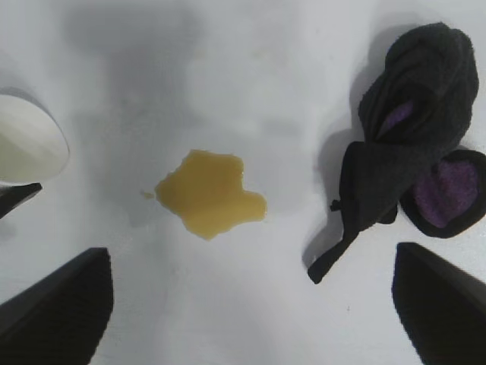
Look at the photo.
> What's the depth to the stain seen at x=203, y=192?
It's 26.9 cm away.
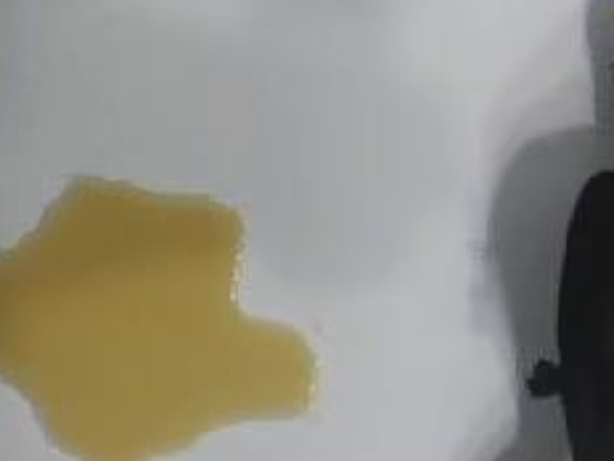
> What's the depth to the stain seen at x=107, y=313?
It's 28.6 cm away.
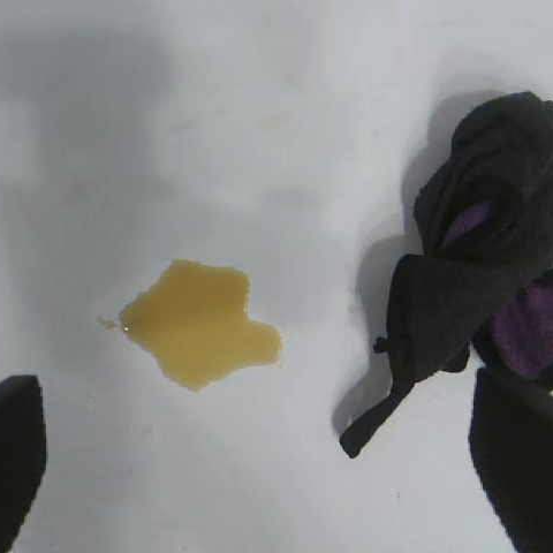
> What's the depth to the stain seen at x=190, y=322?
It's 28.2 cm away.
